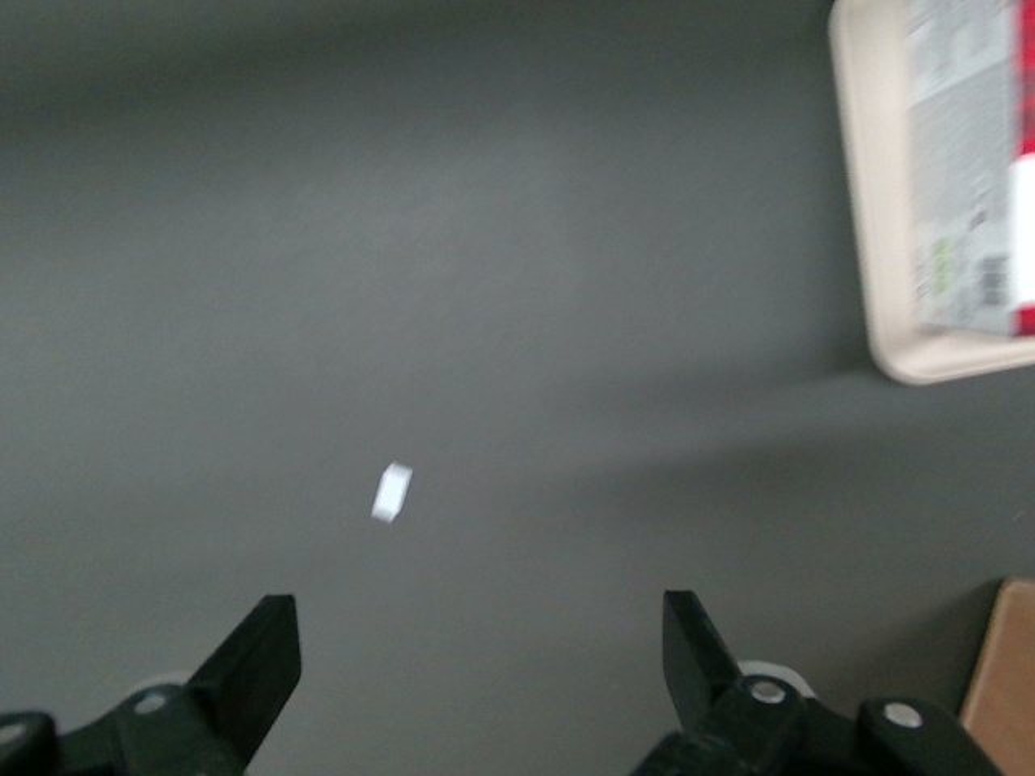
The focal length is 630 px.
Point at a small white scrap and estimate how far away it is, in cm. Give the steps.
Position in the image: (393, 485)
Edge pixels: (383, 521), (399, 465)
Size in the image = √((399 - 383)² + (521 - 465)²) = 58 px
Actual size ≈ 4.6 cm
Depth = focal length × actual size / size in the image = 630 × 4.6 / 58 = 50.0 cm
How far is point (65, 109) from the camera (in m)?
0.44
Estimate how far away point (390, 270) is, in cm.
44.2
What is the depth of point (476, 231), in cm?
43.2
